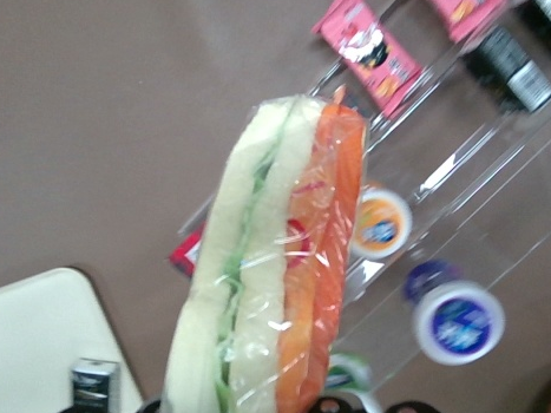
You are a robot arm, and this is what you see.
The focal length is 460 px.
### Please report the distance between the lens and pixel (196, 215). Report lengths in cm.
It's roughly 55.7 centimetres from the lens.

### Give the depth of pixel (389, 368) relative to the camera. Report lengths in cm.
About 56.0 centimetres.

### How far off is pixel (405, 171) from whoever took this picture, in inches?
20.4 inches or so.

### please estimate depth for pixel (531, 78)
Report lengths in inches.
The camera is 14.1 inches from pixel (531, 78).

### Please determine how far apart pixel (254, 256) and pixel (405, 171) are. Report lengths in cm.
It comes to 42.2 centimetres.

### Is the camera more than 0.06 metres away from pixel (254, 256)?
yes

